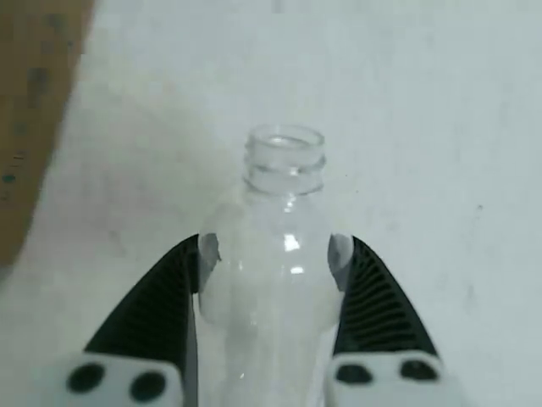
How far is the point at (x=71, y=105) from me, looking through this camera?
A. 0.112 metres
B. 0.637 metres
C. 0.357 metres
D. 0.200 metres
D
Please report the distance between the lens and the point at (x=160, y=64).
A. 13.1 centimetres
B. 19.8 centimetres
B
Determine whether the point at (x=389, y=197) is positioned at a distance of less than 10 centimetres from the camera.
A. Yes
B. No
B
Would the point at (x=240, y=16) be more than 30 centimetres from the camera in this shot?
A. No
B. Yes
A
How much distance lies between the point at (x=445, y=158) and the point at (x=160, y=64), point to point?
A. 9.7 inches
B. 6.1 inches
B
